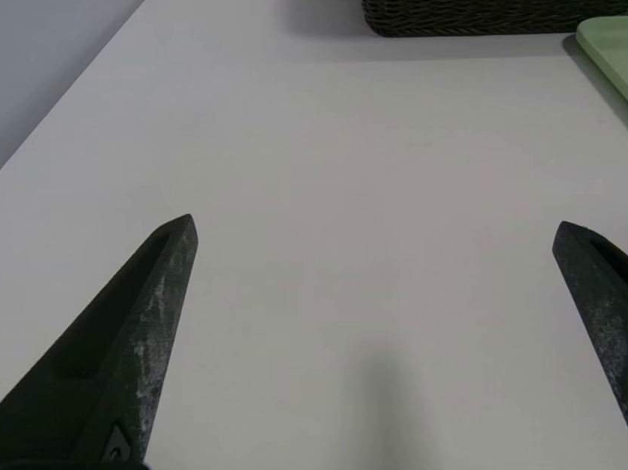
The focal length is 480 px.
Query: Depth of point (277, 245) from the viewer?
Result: The camera is 255 mm from point (277, 245).
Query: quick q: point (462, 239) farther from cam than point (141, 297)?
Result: yes
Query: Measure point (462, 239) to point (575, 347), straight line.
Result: Straight line: 76 mm.
